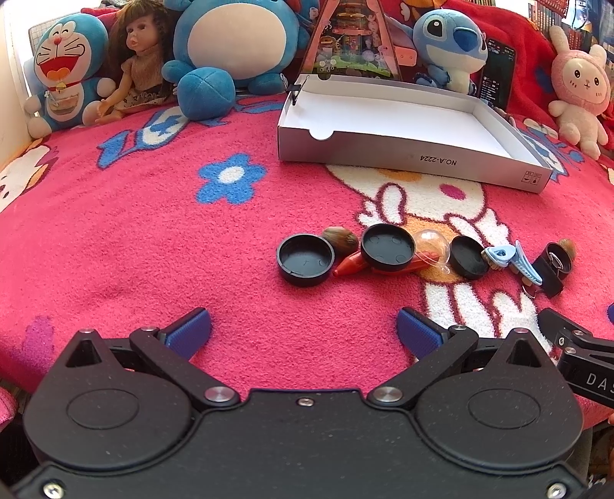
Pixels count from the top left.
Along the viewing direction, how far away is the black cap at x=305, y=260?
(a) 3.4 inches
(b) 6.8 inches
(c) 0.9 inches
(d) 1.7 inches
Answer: b
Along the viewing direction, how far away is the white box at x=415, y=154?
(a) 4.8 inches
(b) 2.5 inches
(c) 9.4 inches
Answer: c
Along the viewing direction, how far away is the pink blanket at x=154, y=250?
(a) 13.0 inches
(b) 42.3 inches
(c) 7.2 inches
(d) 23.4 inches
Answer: c
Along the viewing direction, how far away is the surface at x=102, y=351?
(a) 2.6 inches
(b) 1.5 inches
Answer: a
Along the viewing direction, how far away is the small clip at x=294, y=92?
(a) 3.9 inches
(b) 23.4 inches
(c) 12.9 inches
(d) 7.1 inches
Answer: c
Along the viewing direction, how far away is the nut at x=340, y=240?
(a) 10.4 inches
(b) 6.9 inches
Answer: b
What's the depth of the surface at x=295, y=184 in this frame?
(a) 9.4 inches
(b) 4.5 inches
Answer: a
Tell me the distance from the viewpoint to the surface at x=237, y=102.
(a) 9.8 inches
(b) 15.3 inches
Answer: b
